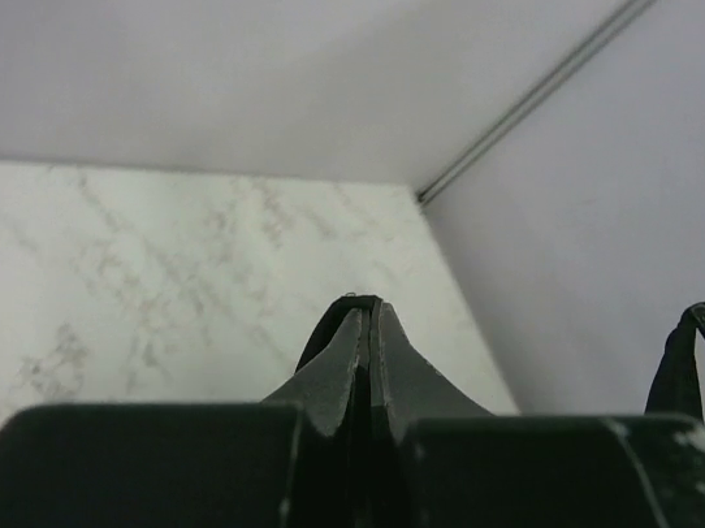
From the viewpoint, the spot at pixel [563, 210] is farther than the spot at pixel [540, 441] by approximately 33 inches.
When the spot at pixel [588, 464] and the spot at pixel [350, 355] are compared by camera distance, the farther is the spot at pixel [350, 355].
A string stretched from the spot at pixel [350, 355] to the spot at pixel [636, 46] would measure 35 inches.
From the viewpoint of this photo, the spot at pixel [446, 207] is 42 inches away.
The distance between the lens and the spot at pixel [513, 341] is 38 inches.
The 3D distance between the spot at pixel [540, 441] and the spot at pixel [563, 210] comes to 37 inches.
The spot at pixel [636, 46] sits 30 inches from the camera.
